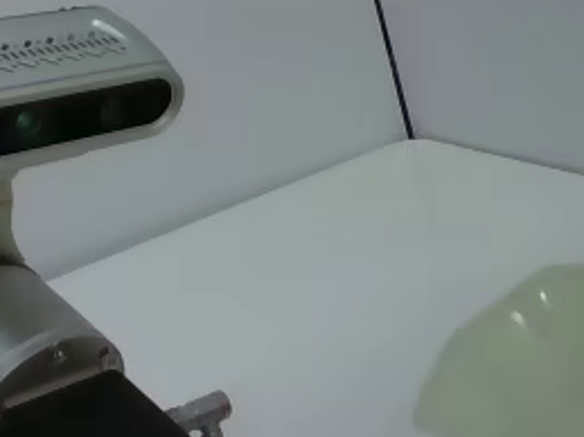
(1) Quick one: depth of point (310,167)? Roughly is fine.
Solution: roughly 40 inches
(2) From the camera, how far is point (569,271)? Roughly is fine.
Solution: roughly 23 inches
(3) What's the z-distance of point (406,293) from the camera? Roughly is fine.
Solution: roughly 30 inches
(4) How far is point (12,411) from where the picture was taken? Roughly is fine.
Solution: roughly 15 inches
(5) Check if point (406,330) is closer to camera than point (361,244). Return a boolean.
Solution: true
(6) Give me the depth of point (567,185). Roughly is fine.
Solution: roughly 34 inches
